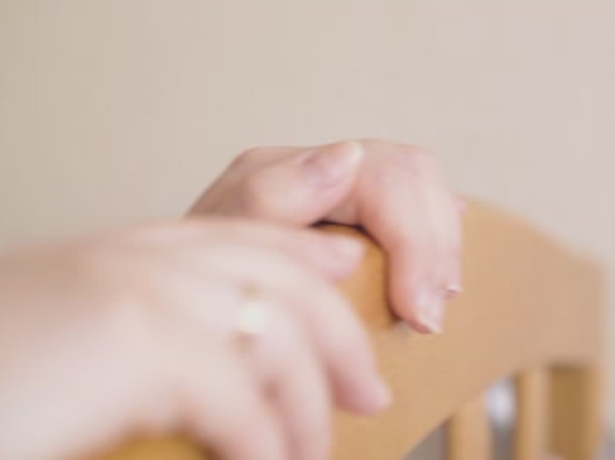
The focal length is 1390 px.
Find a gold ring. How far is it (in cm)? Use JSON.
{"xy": [250, 313], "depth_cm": 45.3}
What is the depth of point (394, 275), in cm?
61.2
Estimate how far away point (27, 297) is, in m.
0.413
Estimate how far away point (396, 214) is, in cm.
62.1
